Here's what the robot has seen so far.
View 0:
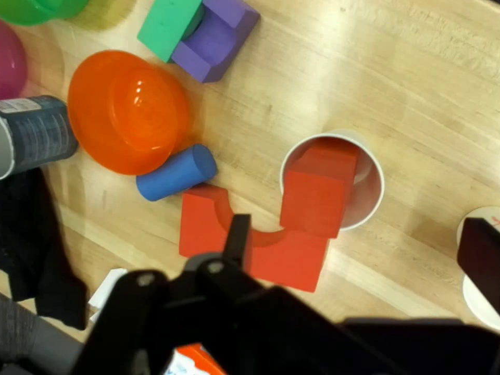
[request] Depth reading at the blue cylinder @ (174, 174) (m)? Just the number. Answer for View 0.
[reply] 0.377
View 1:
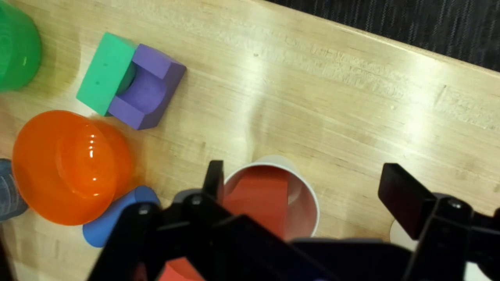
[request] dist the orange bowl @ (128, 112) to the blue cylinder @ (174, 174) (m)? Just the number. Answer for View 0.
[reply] 0.097
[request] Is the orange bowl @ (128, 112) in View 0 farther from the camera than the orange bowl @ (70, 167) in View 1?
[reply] Yes
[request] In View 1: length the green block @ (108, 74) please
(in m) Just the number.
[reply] 0.078
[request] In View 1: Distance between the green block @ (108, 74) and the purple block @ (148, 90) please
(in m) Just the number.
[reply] 0.040
